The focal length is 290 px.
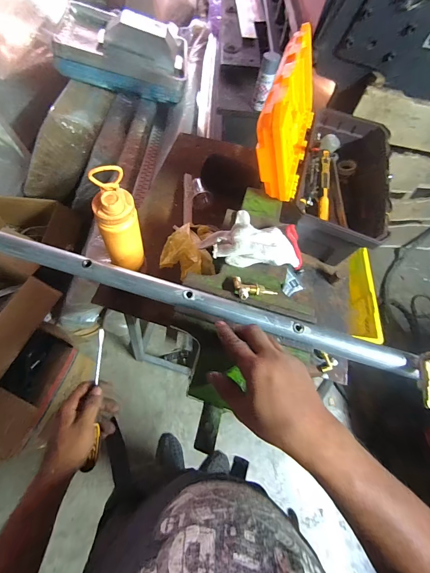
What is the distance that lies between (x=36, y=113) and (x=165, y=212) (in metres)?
1.463

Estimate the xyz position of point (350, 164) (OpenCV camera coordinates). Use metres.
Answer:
(0.400, -0.370, 0.863)

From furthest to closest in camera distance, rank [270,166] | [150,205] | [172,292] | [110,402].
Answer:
[150,205]
[270,166]
[110,402]
[172,292]

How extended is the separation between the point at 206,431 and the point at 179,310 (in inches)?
7.95

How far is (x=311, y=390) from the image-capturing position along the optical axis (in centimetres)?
32.6

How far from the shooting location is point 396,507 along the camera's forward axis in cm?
29.8

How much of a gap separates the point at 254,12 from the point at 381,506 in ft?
6.379

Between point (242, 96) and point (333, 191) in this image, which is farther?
point (242, 96)

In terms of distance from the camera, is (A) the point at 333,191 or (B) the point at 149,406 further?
(B) the point at 149,406

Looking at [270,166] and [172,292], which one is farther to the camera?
[270,166]

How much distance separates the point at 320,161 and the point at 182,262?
0.488 metres

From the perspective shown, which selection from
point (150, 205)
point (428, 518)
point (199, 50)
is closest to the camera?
point (428, 518)

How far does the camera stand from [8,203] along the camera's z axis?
1.268m

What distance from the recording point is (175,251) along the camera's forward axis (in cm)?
66.6

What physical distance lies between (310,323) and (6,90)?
6.113 ft

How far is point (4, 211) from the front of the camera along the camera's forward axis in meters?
1.284

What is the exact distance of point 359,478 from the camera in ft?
0.967

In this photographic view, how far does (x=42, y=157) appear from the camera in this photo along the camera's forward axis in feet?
3.947

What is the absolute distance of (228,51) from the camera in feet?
3.966

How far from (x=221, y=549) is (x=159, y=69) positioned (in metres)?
1.538

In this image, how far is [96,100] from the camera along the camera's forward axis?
1.163 metres

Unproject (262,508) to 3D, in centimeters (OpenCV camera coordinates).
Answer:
(4.8, 23.2, 34.9)

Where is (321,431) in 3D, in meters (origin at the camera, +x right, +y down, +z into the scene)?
(0.097, 0.131, 0.299)
